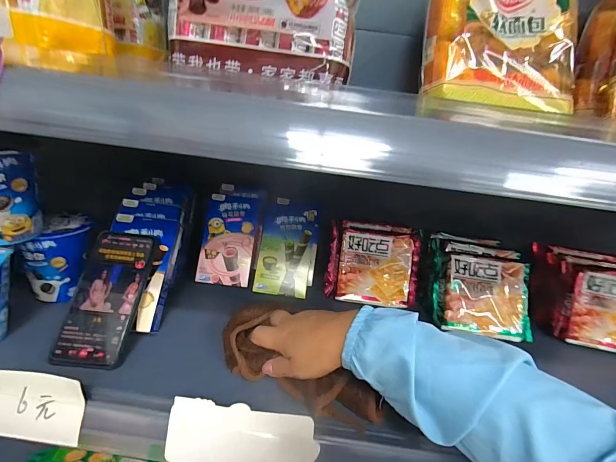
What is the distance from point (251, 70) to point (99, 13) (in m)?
0.129

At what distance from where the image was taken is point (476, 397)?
0.800ft

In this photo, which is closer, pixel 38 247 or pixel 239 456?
pixel 239 456

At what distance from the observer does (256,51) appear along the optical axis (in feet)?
0.926

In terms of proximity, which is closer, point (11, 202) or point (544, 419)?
point (544, 419)

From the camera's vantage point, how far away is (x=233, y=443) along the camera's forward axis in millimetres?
302

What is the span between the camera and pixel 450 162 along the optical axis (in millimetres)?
282

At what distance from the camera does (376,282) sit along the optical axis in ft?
1.716

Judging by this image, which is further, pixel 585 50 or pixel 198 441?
pixel 585 50

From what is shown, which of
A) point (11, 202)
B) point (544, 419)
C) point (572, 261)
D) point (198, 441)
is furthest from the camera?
point (572, 261)

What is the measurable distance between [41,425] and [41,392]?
31 millimetres

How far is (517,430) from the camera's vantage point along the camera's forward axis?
22.9 centimetres

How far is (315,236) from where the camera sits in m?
0.534

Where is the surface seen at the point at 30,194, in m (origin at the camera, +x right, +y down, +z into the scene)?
(-0.320, -0.043, 0.359)

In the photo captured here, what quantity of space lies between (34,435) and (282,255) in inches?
13.64

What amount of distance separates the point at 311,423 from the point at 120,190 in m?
0.465

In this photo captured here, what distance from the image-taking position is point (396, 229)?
56.5cm

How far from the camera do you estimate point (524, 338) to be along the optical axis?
0.473 metres

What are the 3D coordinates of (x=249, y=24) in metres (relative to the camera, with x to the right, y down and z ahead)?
(-0.051, -0.180, 0.271)

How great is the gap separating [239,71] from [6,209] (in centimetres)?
30.5

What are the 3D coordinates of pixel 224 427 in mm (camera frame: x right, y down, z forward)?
(-81, 191, 304)

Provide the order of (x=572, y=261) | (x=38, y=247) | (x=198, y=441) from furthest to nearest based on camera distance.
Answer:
(x=572, y=261)
(x=38, y=247)
(x=198, y=441)

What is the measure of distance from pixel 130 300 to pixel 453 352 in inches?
14.04
